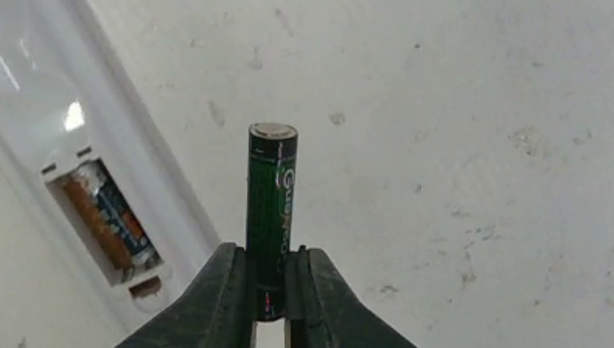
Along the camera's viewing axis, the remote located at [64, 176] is 22.6 centimeters out.
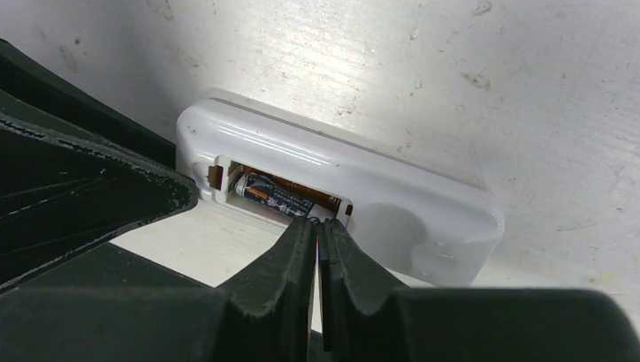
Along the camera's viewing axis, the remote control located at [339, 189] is 14.1 centimeters out.
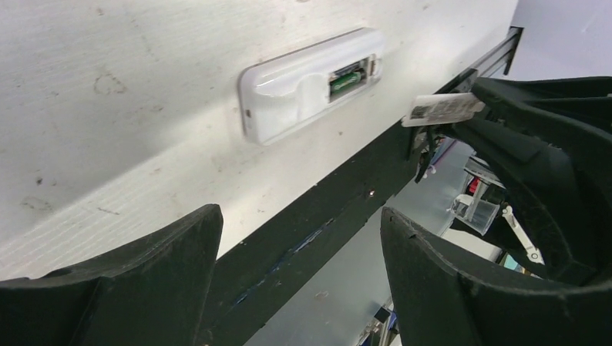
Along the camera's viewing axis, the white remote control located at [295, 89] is 20.2 centimeters out.
